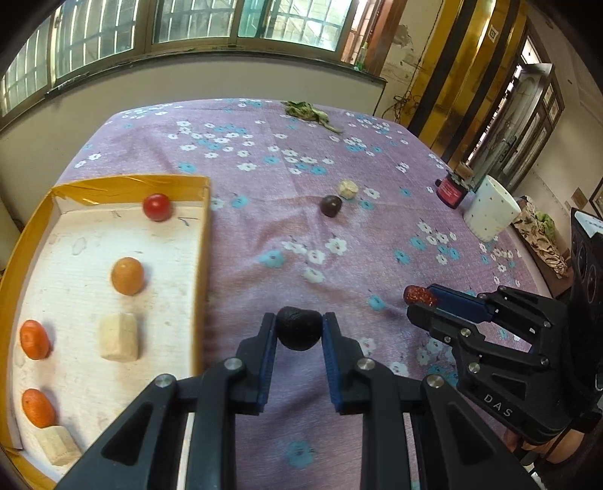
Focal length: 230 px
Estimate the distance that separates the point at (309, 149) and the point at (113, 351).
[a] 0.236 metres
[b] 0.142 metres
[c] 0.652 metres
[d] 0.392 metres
[d]
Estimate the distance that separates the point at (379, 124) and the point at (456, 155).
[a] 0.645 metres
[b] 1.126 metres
[b]
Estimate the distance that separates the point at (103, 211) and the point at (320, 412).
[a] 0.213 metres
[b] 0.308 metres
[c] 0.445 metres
[b]
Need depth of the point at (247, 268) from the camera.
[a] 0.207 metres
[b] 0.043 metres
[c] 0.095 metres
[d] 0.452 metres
[a]
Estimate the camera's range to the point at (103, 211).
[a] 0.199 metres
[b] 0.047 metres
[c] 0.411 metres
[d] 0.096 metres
[a]
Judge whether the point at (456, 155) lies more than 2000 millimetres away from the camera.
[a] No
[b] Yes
[a]
